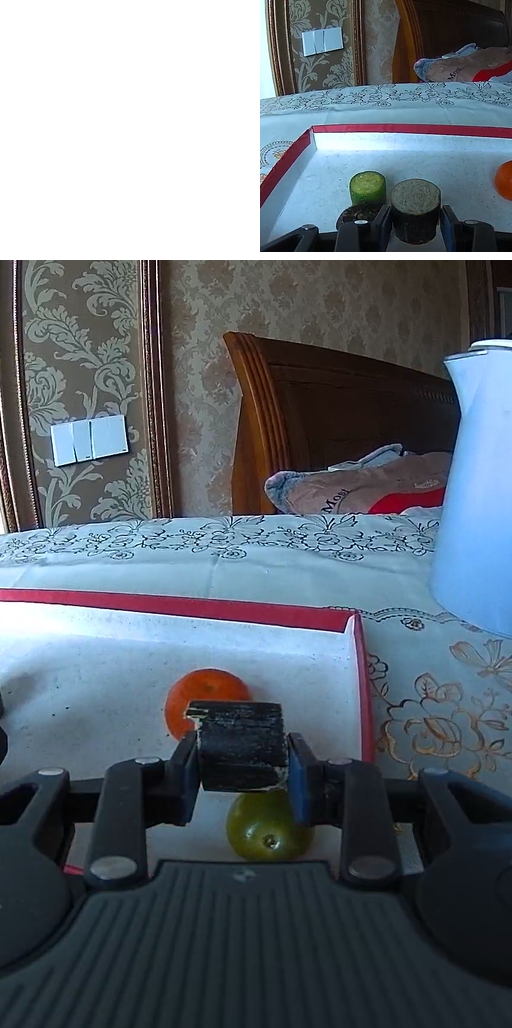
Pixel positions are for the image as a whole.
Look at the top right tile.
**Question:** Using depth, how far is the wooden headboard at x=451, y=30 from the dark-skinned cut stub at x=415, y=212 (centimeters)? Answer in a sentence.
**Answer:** Taking depth into account, the wooden headboard at x=451, y=30 and the dark-skinned cut stub at x=415, y=212 are 145.3 centimeters apart.

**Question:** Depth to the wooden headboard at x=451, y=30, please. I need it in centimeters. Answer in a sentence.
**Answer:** From the lens, the wooden headboard at x=451, y=30 is about 137.2 centimeters away.

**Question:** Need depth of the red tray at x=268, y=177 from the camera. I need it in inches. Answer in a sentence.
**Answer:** The red tray at x=268, y=177 sits 8.5 inches from the camera.

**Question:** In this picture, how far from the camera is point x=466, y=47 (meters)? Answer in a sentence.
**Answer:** In camera coordinates, point x=466, y=47 has a depth of 1.478 meters.

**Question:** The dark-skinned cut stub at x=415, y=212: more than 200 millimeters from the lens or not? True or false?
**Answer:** False

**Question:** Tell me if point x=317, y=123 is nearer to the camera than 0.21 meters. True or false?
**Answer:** False

